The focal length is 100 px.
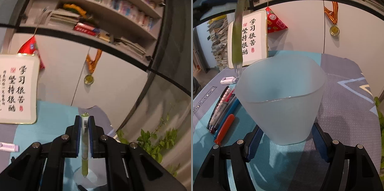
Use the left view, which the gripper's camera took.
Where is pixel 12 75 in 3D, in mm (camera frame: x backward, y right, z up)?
(-209, -262, 65)

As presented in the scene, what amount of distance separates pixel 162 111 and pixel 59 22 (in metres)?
0.954

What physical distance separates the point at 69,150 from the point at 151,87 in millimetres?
869

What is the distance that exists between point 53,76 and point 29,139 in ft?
1.349

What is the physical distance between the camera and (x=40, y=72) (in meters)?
0.496

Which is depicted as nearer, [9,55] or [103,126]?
[9,55]

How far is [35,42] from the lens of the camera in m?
0.373

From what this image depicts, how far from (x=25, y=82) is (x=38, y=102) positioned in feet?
0.540

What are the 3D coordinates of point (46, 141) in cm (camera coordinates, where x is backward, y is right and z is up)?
(-24.7, -15.3, -14.7)

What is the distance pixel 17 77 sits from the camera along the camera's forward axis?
0.731ft

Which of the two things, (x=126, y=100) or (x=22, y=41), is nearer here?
(x=22, y=41)

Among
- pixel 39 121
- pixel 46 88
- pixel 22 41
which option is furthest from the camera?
pixel 46 88

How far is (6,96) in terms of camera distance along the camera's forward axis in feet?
0.674

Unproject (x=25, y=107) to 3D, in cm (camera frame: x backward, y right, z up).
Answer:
(-25.1, -23.0, -4.0)

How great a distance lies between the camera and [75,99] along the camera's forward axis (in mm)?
651

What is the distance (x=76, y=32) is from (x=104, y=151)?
1.880 feet

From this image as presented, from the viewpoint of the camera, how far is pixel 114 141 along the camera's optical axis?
73 millimetres

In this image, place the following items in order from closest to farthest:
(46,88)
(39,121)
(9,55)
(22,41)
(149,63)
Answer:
(9,55), (39,121), (22,41), (46,88), (149,63)

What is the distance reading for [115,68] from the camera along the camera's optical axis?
0.607 meters

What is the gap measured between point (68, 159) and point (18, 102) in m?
0.240

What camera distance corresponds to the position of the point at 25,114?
253 mm

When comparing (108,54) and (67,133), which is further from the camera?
(108,54)

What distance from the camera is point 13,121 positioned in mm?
224
